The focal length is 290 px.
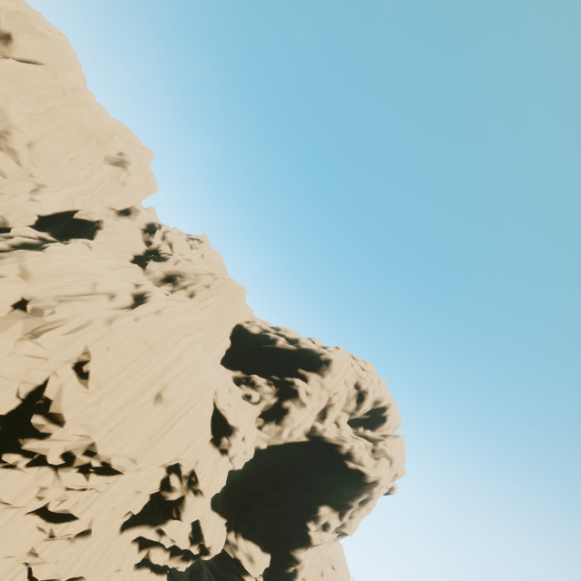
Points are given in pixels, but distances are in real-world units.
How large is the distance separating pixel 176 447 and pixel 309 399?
1760 centimetres

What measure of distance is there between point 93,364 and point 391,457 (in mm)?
39020

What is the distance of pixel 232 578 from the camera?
41.7m

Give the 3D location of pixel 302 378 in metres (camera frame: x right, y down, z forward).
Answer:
(1.58, 11.32, 37.53)

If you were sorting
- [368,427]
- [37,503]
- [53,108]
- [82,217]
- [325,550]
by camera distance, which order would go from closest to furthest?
[37,503] → [53,108] → [82,217] → [368,427] → [325,550]

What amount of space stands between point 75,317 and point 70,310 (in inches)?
30.2

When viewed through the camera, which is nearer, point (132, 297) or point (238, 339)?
point (132, 297)

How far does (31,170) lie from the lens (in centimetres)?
2995

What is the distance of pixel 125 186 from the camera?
42094mm

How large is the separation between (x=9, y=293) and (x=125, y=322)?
24.6 ft

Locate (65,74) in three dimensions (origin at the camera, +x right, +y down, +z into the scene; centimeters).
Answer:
(-2092, -2007, 2705)

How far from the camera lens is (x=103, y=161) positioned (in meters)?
36.8

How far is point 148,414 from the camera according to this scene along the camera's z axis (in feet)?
70.7

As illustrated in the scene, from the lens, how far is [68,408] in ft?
60.3

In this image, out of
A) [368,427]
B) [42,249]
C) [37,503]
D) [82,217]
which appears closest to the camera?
[37,503]

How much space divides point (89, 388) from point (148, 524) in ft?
60.1

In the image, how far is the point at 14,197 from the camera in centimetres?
3133

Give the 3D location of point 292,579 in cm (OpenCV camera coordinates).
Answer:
(33, 4177, 4197)

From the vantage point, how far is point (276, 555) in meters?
40.6

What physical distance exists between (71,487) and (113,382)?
263 inches

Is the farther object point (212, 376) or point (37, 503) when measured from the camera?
point (212, 376)

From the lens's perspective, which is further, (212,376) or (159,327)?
(212,376)

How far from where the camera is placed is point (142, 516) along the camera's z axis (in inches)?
1081
